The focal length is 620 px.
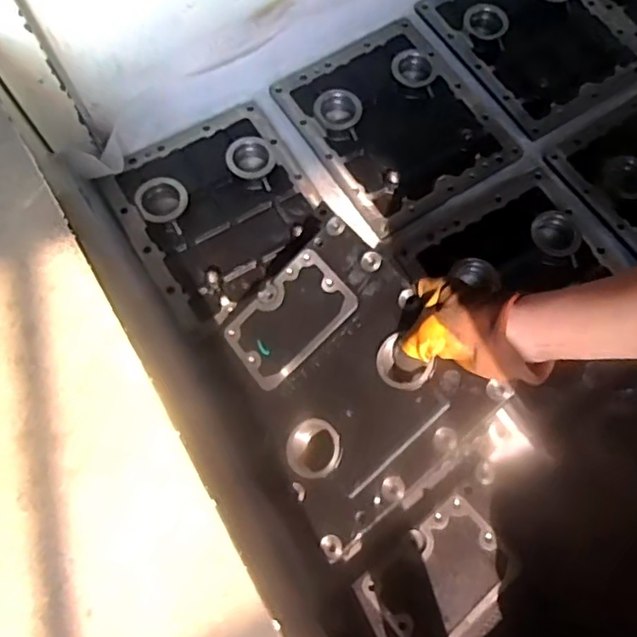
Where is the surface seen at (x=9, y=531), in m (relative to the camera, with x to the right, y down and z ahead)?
(-0.509, 0.352, 1.032)

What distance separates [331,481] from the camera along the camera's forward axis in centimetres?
53.0

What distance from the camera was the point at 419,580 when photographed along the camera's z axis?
21.21 inches

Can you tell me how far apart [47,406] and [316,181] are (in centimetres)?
68.3

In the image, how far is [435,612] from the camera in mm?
526

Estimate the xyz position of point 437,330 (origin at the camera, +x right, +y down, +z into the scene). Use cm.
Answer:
(9.6, 1.0, 49.1)

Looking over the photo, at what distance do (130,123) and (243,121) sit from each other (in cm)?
13.0

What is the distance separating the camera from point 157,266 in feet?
2.224

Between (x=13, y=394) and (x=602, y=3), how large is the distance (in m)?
1.123

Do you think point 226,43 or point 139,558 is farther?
point 139,558

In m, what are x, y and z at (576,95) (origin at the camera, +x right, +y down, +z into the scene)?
(0.322, -0.278, 0.762)

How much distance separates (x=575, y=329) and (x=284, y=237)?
36.4cm

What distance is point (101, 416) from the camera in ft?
3.593

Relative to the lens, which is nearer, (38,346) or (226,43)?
(226,43)

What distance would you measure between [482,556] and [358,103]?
20.64 inches

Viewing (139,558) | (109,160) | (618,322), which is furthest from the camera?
(139,558)

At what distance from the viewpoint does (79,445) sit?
1.082m

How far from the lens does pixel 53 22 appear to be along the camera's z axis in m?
0.584

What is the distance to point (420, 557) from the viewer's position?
0.546 m

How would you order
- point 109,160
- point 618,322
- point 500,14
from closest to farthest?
point 618,322
point 109,160
point 500,14

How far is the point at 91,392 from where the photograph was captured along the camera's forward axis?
1102mm

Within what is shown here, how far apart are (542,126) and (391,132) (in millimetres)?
186

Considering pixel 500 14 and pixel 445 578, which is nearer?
pixel 445 578
